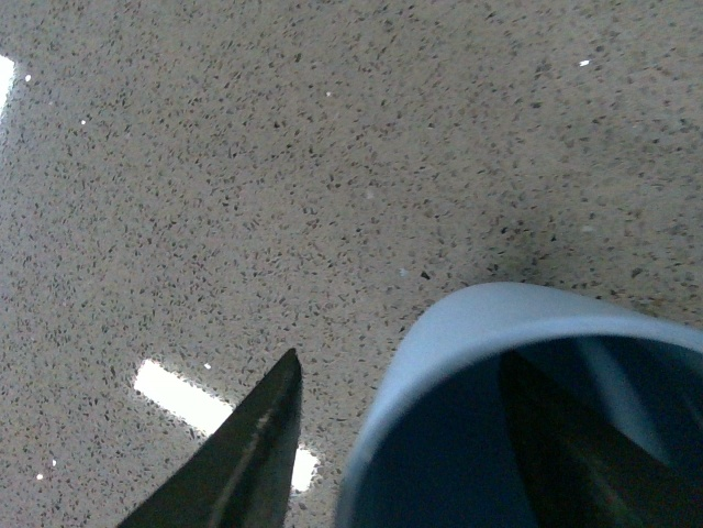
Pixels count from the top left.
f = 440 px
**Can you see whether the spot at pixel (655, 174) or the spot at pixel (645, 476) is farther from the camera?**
Farther: the spot at pixel (655, 174)

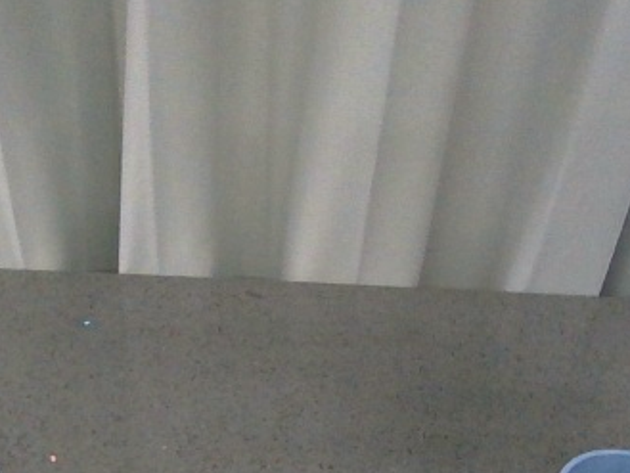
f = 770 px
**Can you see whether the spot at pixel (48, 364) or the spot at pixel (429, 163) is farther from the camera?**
Farther: the spot at pixel (429, 163)

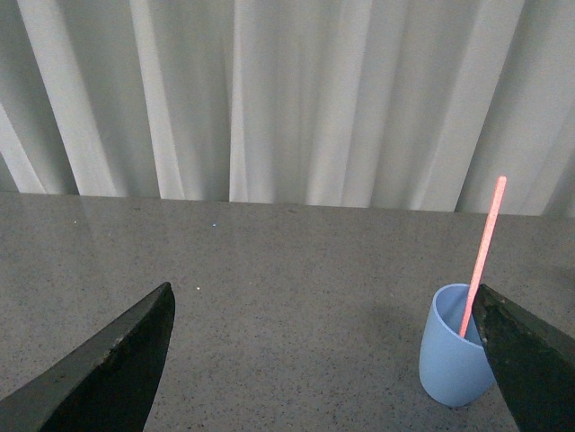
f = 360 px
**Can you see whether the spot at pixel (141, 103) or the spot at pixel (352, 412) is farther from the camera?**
Farther: the spot at pixel (141, 103)

